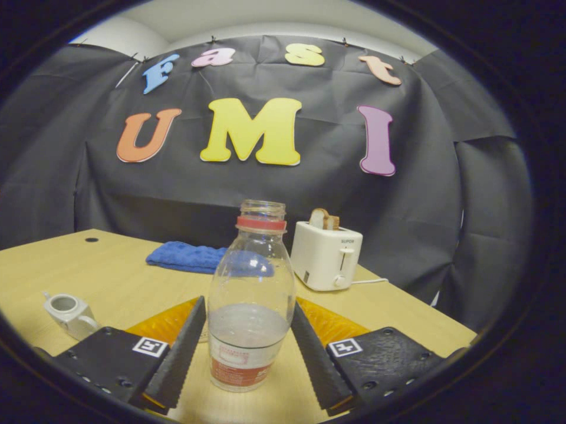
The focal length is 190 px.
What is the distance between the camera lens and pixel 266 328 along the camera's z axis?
0.097 m

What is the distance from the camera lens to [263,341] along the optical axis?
9.4cm

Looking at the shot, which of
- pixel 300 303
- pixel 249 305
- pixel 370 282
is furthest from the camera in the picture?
pixel 370 282

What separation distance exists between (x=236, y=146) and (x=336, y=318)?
65.2 centimetres

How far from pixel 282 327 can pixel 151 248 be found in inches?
24.55

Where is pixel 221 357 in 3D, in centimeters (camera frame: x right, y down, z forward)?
(-3.7, 11.9, 9.1)

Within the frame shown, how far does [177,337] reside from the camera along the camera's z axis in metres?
0.067

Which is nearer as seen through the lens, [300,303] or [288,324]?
[288,324]

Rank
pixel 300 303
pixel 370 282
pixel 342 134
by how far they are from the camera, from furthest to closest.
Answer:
1. pixel 342 134
2. pixel 370 282
3. pixel 300 303

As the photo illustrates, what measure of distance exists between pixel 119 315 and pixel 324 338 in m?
0.313

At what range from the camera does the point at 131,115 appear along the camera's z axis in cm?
63.9

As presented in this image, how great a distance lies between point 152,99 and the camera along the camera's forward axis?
25.55 inches

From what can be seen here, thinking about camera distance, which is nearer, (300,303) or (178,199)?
(300,303)

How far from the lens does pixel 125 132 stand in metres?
0.631

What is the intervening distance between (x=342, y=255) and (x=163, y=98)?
42.64 inches

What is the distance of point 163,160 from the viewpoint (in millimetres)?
628

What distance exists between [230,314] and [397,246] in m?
0.700

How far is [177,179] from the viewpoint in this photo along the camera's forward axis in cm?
62.5

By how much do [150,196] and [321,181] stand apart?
65.3cm

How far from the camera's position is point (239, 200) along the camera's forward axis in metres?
0.626

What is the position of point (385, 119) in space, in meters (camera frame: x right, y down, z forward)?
(0.418, -0.399, 0.570)

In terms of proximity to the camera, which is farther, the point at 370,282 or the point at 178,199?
the point at 178,199

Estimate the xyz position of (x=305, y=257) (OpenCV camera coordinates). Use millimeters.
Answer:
(60, 133, 480)
